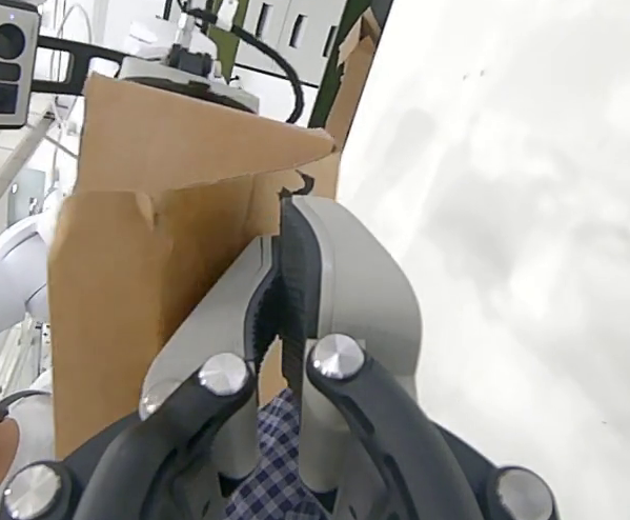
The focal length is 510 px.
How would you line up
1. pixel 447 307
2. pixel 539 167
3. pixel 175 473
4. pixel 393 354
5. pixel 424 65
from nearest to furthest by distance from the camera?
pixel 175 473 < pixel 393 354 < pixel 539 167 < pixel 447 307 < pixel 424 65

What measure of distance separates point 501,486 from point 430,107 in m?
0.427

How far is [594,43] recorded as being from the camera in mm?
286

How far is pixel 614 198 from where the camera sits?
26.6 centimetres

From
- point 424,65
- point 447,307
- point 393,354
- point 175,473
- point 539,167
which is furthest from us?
point 424,65

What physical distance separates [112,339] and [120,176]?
4.0cm

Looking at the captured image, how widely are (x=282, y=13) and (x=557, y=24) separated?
5.251ft

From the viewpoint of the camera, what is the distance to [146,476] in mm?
69

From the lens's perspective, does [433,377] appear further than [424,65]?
No

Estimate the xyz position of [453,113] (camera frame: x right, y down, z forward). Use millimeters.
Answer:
(114, -123, 421)

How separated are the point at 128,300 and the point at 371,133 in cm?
49.0

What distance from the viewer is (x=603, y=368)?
26.3 cm

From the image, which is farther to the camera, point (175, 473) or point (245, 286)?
point (245, 286)

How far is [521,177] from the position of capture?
0.338 metres

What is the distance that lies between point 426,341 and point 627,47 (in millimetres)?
254

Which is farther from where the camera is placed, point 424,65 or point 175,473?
point 424,65

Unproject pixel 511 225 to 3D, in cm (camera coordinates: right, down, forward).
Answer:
(13.0, -2.2, 34.0)

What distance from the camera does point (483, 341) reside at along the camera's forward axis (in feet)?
1.168

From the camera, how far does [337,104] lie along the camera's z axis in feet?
3.477

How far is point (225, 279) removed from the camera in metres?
0.112

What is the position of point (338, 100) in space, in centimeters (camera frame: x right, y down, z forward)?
(4.0, -33.6, 105.6)

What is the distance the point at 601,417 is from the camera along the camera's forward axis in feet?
0.855

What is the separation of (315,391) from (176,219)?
57 millimetres
